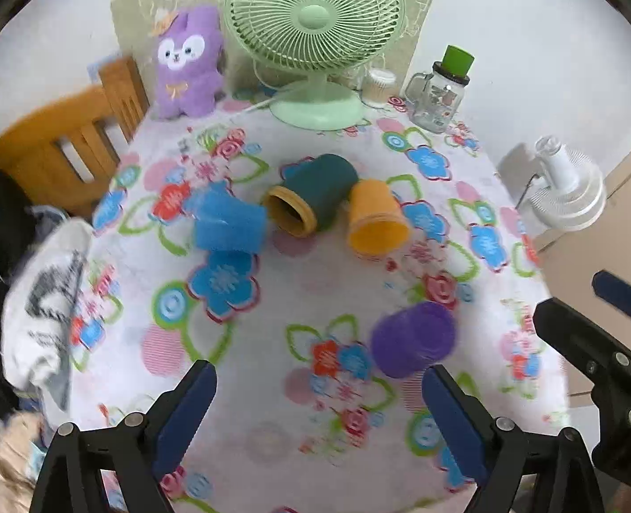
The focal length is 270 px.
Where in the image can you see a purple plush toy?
[188, 62]

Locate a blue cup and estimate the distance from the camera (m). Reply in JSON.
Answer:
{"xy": [226, 222], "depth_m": 0.262}

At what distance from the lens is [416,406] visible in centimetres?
24.6

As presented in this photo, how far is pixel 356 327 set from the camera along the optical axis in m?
0.28

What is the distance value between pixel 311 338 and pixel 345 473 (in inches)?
5.89

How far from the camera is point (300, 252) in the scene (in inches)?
12.52

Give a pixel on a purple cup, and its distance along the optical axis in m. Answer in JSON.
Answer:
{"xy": [412, 338], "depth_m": 0.203}

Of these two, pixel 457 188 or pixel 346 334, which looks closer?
pixel 346 334

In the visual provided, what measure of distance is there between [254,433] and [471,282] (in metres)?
0.32

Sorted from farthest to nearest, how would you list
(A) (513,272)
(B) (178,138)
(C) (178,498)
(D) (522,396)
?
(B) (178,138)
(A) (513,272)
(D) (522,396)
(C) (178,498)

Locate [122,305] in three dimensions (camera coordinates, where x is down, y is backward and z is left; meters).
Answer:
(0.052, -0.264, 0.231)

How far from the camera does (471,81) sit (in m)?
0.48

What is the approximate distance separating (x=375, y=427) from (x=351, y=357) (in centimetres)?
7.9

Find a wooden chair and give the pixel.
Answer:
[61, 151]

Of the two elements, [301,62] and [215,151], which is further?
[215,151]

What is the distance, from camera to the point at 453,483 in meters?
0.20

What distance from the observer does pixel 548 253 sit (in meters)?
1.02

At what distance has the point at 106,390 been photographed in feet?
0.70

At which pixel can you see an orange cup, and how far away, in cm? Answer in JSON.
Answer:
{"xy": [377, 220], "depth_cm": 26.5}

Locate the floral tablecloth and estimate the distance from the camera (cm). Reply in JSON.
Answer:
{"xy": [270, 315], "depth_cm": 28.0}

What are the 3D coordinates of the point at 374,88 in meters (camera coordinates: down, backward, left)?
(-0.334, -0.454, -0.113)

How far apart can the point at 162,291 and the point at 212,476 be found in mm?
212

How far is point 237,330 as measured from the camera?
0.881 ft
